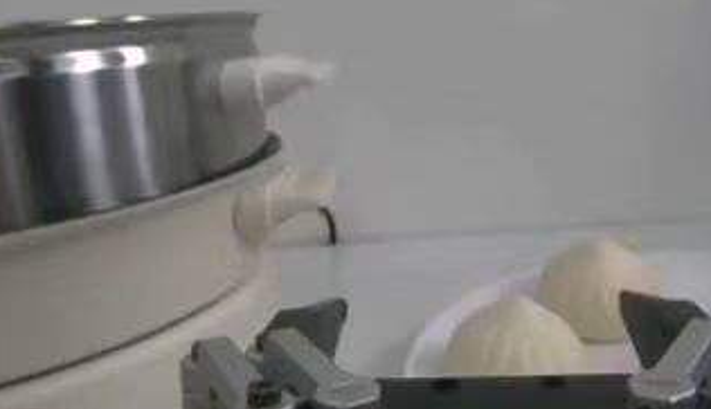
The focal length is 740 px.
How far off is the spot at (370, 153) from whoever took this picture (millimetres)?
Roughly 685 mm.

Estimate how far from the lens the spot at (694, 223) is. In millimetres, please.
Roughly 669 mm.

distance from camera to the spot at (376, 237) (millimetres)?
Roughly 699 mm.

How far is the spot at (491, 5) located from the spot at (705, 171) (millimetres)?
Roughly 255 mm.

